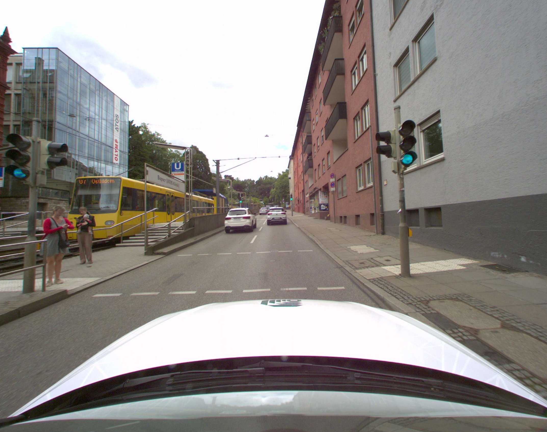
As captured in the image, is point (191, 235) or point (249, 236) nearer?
point (191, 235)

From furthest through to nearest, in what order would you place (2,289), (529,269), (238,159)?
(238,159) > (2,289) > (529,269)

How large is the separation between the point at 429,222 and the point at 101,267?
9609 millimetres

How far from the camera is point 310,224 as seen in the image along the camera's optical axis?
63.5ft

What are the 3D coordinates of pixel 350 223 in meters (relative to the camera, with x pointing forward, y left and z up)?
(14.91, -4.65, -0.43)

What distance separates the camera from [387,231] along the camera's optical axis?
387 inches

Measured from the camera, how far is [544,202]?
4085mm

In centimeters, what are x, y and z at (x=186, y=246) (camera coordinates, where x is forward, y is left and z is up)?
(1077, 375, -130)

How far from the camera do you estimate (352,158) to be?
1395 cm

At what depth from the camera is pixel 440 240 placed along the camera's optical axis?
6715 millimetres

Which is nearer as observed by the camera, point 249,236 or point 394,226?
point 394,226

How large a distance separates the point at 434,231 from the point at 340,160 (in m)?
10.5

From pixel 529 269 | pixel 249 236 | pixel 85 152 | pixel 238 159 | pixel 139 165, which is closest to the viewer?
pixel 529 269

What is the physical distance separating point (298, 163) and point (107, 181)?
35.0 meters

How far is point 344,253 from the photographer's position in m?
7.74

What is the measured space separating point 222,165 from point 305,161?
43.0 ft

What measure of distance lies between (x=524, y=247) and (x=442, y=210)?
225 cm

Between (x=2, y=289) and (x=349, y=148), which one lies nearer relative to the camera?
(x=2, y=289)

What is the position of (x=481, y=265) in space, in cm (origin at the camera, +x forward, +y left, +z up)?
(509, -432, -100)

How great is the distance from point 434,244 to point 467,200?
1.73 meters

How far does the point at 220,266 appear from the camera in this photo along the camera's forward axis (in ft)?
22.2

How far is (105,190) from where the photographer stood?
41.0ft

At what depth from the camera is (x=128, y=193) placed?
42.9ft
